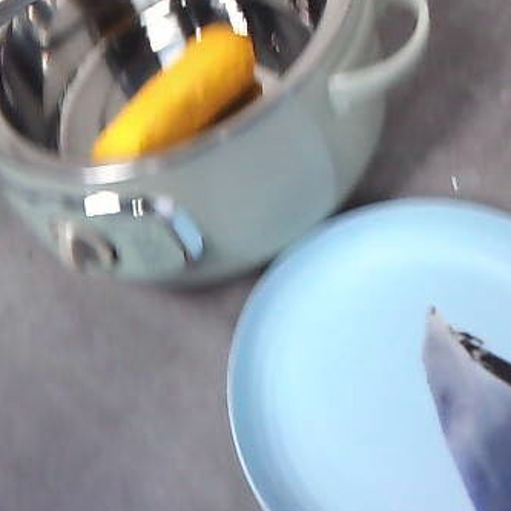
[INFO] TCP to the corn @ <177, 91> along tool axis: 29.8 cm.
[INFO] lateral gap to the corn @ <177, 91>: 0.8 cm left.
